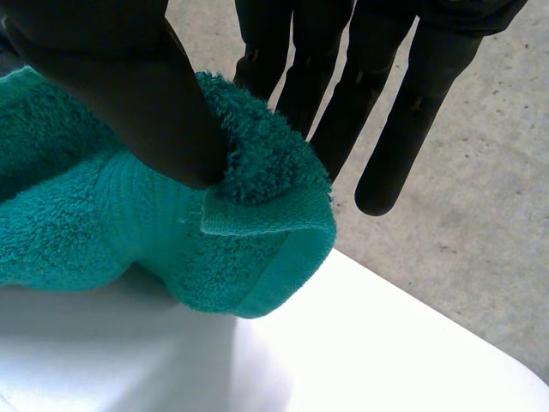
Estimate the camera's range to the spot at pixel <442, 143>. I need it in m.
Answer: 0.556 m.
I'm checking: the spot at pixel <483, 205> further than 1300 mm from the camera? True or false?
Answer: False.
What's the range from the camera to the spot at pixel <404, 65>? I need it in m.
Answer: 0.548 m.
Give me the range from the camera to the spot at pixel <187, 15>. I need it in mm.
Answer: 661 mm.
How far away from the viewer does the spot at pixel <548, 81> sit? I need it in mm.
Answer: 507 mm.
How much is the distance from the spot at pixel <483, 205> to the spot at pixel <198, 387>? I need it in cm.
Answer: 53.4 cm.
